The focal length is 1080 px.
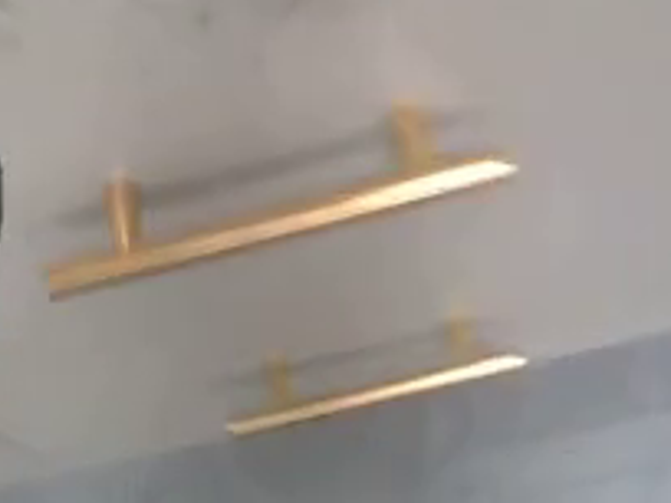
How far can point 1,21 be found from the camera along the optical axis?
0.997ft

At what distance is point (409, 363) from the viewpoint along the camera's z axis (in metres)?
0.616

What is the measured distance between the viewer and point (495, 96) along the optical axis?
1.322ft

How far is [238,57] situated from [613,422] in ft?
1.632

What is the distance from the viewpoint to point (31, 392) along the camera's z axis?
22.27 inches

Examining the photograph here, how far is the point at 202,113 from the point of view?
0.370 m

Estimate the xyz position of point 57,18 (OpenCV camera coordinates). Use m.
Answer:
(-0.081, -0.068, 0.308)

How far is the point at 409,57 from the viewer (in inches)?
14.56

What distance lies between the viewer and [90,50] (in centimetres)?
32.4

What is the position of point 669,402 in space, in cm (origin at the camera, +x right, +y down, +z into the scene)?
(23.0, 10.4, 75.0)

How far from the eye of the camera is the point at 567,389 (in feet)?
2.514

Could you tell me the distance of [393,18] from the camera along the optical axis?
0.349 metres

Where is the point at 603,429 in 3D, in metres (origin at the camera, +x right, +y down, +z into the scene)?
(0.185, 0.122, 0.752)
